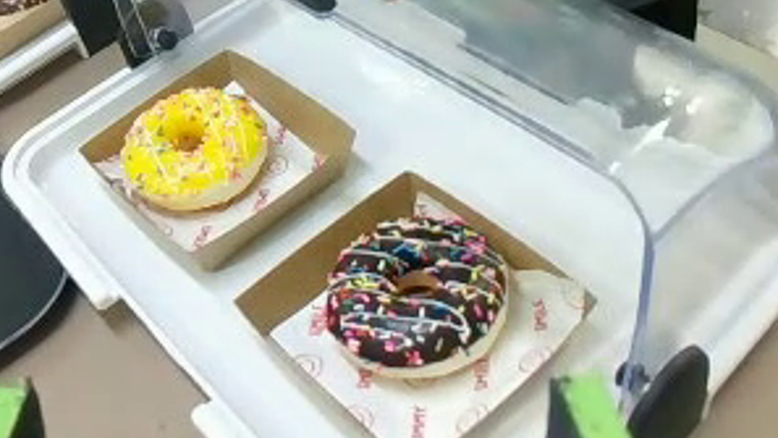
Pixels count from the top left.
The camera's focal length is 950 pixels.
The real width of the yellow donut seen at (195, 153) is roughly 92 mm.
